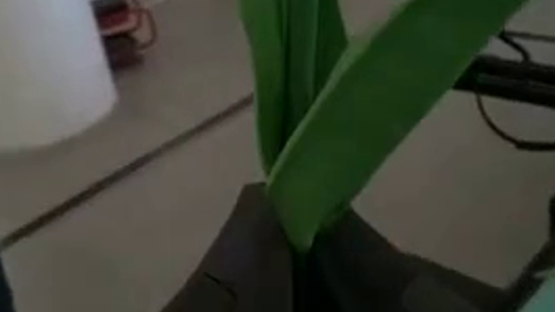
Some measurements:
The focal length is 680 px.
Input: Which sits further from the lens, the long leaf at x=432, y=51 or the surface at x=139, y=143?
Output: The surface at x=139, y=143
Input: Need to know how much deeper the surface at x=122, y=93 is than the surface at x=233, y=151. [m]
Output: 0.62 m
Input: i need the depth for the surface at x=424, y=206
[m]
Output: 2.12 m
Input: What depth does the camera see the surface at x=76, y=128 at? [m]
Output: 2.77 m
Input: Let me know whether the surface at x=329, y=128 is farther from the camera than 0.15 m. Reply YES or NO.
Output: NO
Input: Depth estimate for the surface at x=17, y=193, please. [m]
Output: 2.53 m
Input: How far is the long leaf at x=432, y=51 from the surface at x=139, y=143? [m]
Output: 2.71 m
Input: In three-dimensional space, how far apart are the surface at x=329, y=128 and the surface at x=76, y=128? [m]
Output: 2.82 m
